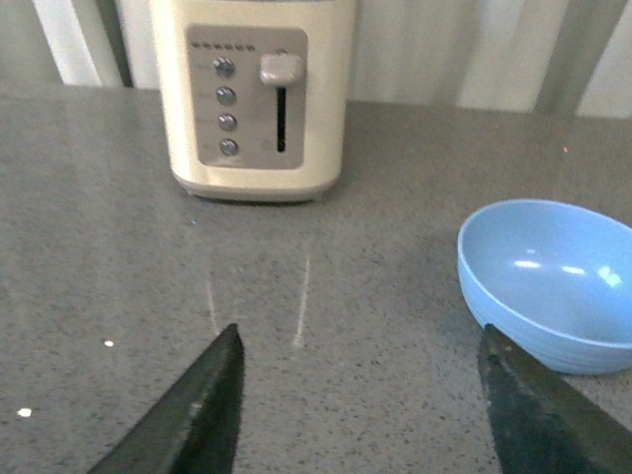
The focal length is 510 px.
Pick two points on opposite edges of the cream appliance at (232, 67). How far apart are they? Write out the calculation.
Real size ≈ 14.0 cm
Opposite edges: (159, 67), (348, 67)
Size in the image = 348 − 159 = 189 px
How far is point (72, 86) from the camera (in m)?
0.671
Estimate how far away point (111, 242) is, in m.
0.400
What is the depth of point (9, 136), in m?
0.546
